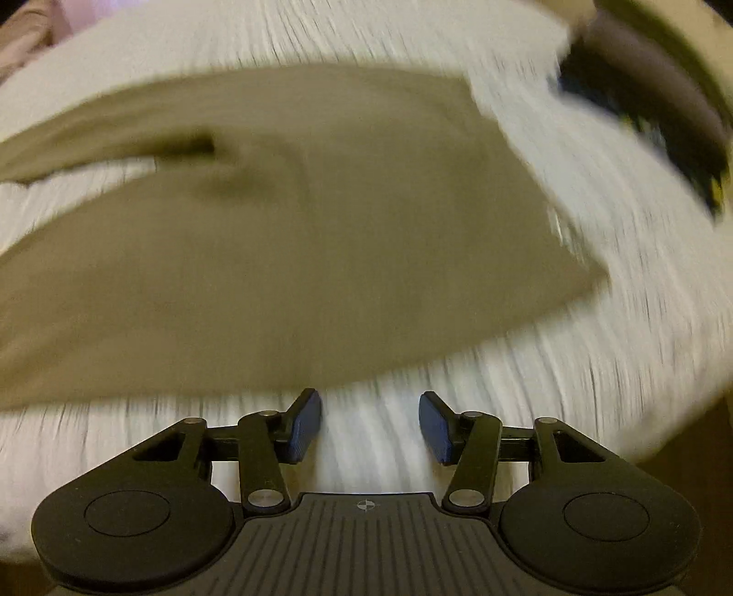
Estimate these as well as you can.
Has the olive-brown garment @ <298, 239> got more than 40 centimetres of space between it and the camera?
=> No
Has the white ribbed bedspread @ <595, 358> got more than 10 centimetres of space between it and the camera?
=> Yes
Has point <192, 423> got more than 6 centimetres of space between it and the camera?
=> Yes
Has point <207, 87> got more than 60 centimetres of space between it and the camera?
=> No
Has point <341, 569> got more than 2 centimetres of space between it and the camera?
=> Yes
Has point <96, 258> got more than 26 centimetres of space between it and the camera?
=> No
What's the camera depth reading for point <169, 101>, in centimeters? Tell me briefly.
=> The distance between the lens and point <169, 101> is 24.9 centimetres.
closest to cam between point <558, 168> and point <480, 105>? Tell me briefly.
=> For point <558, 168> versus point <480, 105>, closer to the camera is point <558, 168>.
